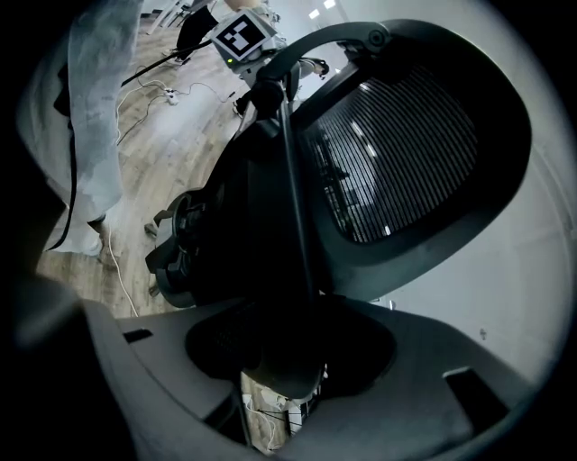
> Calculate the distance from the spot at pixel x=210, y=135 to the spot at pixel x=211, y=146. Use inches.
6.3
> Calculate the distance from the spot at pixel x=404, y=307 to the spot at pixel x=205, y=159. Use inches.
267.3
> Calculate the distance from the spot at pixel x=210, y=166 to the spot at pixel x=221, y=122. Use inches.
30.3
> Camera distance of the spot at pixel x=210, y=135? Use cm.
120.6
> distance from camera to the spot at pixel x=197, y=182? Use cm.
101.8
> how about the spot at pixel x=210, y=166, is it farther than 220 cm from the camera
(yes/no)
no
